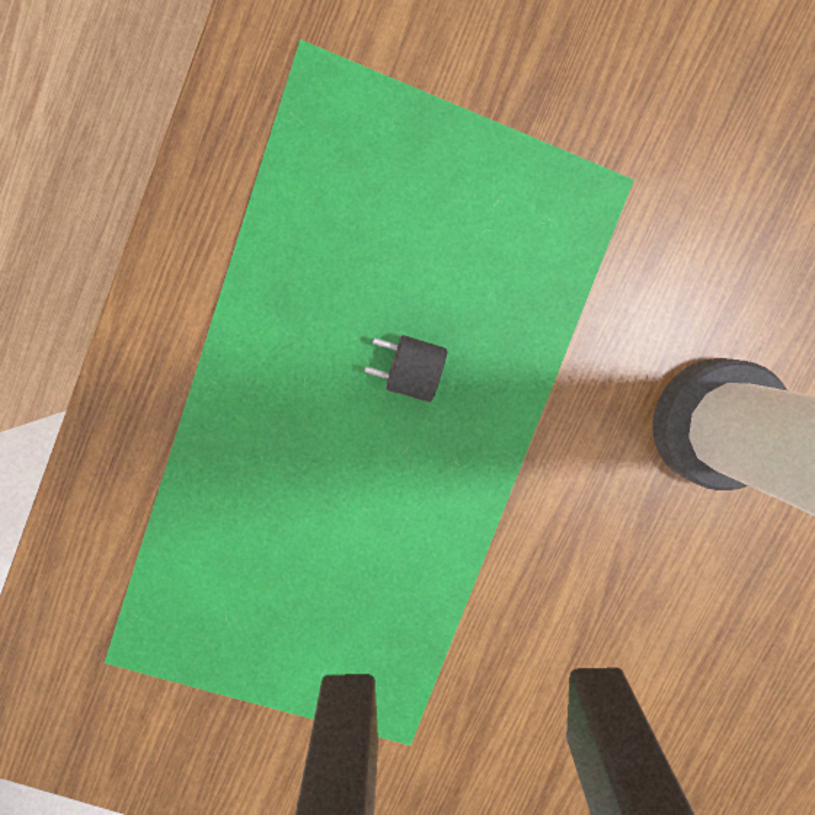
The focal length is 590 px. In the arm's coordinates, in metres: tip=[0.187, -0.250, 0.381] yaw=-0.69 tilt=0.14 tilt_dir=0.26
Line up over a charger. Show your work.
Charger: at (412, 367)
Where the gripper would land: (386, 401)
Gap right in the image ≈ 0.017 m
Gap up in the image ≈ 0.025 m
Image right, in the arm's axes = (cos(yaw), sin(yaw)) = (cos(-0.69), sin(-0.69)) = (0.771, -0.637)
Image up, in the arm's axes = (-sin(yaw), cos(yaw)) = (0.637, 0.771)
Move = gap right * image right + gap up * image up = 0.017 * (0.771, -0.637) + 0.025 * (0.637, 0.771) = (0.029, 0.008) m
Goal = tip + move = (0.187, -0.250) + (0.029, 0.008) = (0.216, -0.242) m
Length of the move = sqrt(0.029^2 + 0.008^2) = 0.030 m
Lined up before the move (within 0.02 m)? 0.030 >= 0.02, so no
